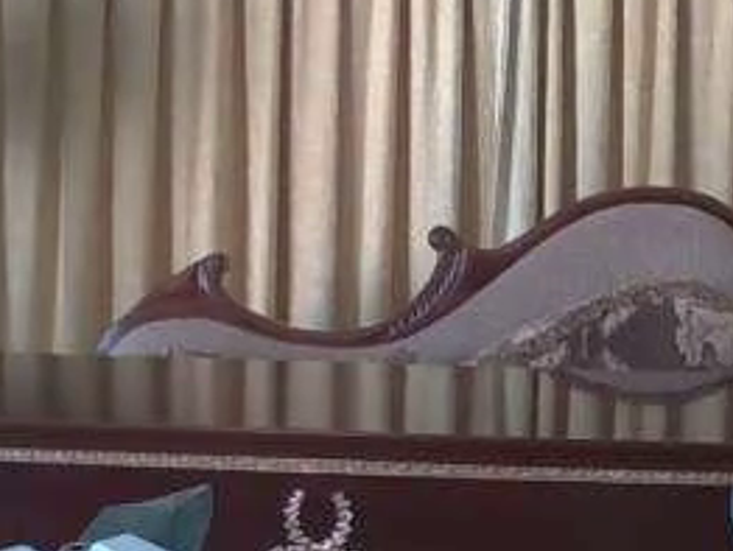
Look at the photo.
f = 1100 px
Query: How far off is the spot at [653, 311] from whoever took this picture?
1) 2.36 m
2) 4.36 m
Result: 1
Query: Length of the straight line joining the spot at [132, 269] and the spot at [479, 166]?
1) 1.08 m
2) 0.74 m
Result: 1
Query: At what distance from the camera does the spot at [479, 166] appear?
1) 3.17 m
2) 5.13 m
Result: 1
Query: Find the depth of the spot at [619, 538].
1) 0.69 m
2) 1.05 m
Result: 2
